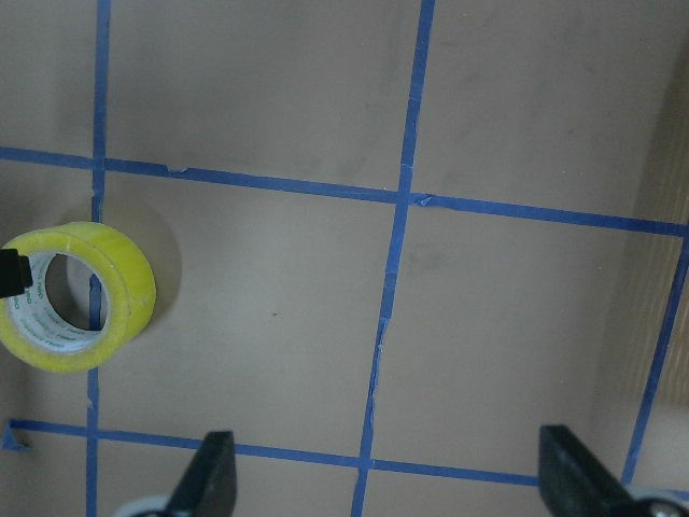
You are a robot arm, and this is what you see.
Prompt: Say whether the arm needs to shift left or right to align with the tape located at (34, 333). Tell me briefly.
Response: Left, I think.

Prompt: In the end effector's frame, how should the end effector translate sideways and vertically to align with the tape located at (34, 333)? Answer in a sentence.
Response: Move the gripper 10.2 inches to the left and 0.9 inches down.

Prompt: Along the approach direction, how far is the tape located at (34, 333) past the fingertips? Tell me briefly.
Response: About 8.9 inches along the axis.

